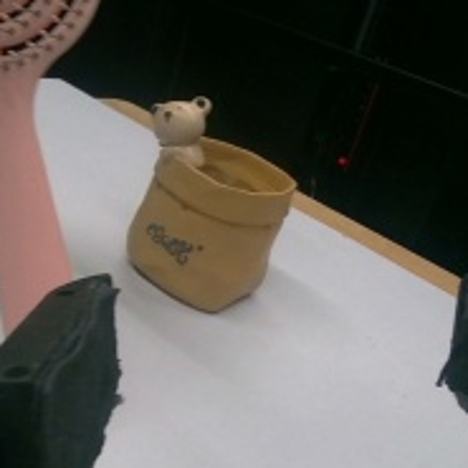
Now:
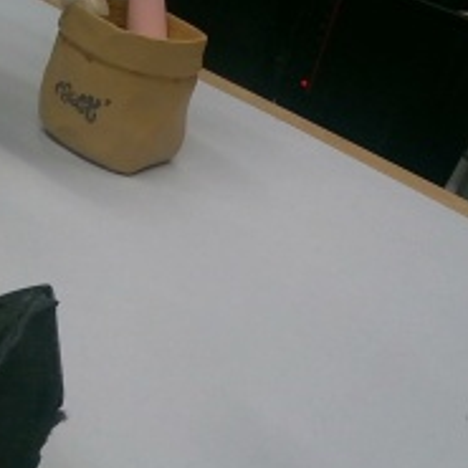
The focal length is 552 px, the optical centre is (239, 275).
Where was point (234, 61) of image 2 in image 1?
[274, 141]
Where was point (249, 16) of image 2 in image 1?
[291, 99]
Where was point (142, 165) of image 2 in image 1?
[226, 303]
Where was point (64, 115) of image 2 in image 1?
[155, 255]
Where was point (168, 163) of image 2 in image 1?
[248, 297]
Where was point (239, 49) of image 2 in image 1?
[280, 129]
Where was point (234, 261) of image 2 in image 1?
[323, 416]
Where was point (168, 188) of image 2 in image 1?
[250, 326]
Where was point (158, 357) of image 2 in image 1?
out of view
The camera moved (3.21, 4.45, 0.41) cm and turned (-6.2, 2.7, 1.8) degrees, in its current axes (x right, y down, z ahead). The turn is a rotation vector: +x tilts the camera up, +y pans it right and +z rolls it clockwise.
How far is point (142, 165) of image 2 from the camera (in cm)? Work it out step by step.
Match in image 1: (226, 303)
Lens distortion: small
Without the rotation = (226, 303) rotated by (6.2, -2.7, -1.8) degrees = (200, 244)
Shift in y = 244 - 165 = 79 px
Pixels from centre = 244 - 275 = -31 px
Depth = (focal length * move down - pixels from centre * move ahead) / shift = (552 * 4.45 - (-31) * 0.41) / 79 = (2456.4 - (-12.71)) / 79 = 2469.11 / 79 = 31.3 cm
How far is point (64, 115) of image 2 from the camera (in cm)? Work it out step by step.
Match in image 1: (155, 255)
Lens distortion: small
Without the rotation = (155, 255) rotated by (6.2, -2.7, -1.8) degrees = (126, 197)
Shift in y = 197 - 115 = 82 px
Pixels from centre = 197 - 275 = -78 px
Depth = (focal length * move down - pixels from centre * move ahead) / shift = (552 * 4.45 - (-78) * 0.41) / 82 = (2456.4 - (-31.98)) / 82 = 2488.38 / 82 = 30.3 cm
